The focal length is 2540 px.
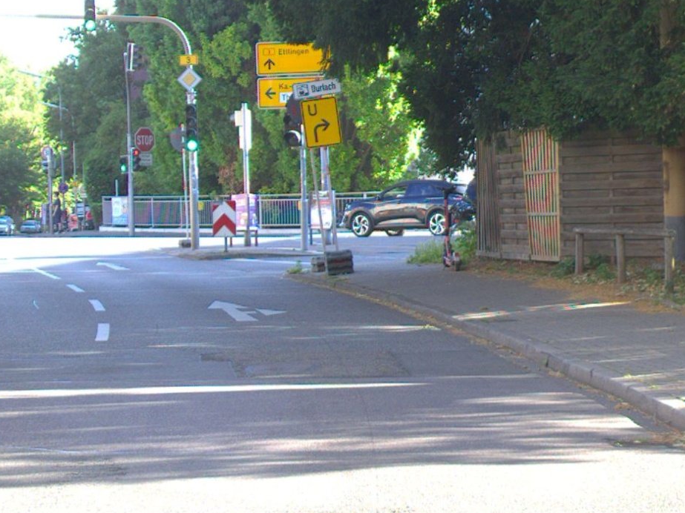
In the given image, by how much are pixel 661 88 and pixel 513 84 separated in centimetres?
569

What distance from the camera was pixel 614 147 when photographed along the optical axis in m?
32.1

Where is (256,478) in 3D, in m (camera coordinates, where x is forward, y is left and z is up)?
(12.44, 0.42, -1.07)

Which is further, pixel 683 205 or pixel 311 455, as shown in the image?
pixel 683 205

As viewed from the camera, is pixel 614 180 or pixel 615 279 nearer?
pixel 615 279

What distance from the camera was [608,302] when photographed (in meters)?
25.9

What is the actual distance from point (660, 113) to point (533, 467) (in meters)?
15.5

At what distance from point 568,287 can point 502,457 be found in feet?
48.9

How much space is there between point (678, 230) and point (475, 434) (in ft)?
56.7

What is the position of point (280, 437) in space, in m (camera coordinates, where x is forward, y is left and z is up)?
(14.35, 0.35, -1.01)

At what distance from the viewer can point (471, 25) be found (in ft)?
111

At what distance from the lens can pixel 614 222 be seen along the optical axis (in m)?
30.7

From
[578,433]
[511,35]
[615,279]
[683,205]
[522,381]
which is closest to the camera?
[578,433]

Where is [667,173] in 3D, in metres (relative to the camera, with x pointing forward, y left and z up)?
(31.37, -4.02, 1.03)

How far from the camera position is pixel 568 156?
33.1 metres

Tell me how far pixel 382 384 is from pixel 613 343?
10.7ft

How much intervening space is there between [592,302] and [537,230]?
921 cm

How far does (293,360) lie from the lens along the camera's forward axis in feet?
67.6

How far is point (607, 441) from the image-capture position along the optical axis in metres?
14.2

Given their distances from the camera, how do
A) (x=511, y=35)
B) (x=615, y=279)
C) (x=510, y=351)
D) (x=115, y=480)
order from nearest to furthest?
(x=115, y=480)
(x=510, y=351)
(x=615, y=279)
(x=511, y=35)

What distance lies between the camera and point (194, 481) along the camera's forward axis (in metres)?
12.4

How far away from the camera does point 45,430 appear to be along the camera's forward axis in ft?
48.9

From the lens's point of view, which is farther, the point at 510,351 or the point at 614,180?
the point at 614,180
